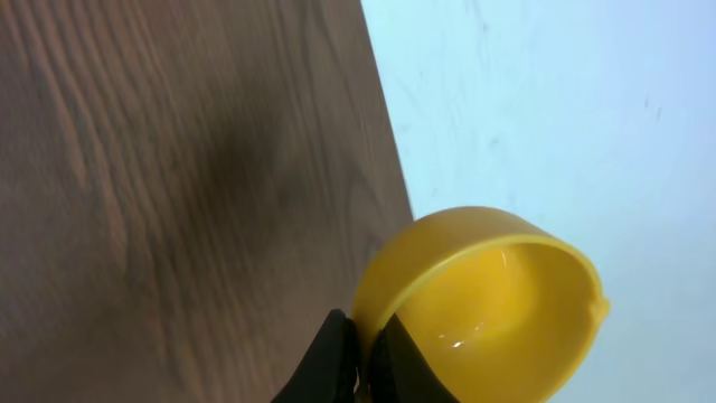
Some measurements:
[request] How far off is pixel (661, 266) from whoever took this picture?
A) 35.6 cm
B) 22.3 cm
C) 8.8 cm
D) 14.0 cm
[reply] A)
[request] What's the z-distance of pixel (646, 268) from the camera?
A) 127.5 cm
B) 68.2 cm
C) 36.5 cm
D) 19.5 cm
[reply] C)
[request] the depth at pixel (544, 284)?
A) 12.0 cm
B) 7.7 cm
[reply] A)
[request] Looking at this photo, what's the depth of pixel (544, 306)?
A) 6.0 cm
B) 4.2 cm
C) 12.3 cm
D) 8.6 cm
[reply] C)
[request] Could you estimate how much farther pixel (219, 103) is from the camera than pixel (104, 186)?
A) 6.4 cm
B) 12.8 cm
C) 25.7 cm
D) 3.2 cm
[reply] A)
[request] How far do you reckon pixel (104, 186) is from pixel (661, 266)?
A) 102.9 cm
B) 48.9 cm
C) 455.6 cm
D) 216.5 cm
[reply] B)
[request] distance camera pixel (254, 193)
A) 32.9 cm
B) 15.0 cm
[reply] A)
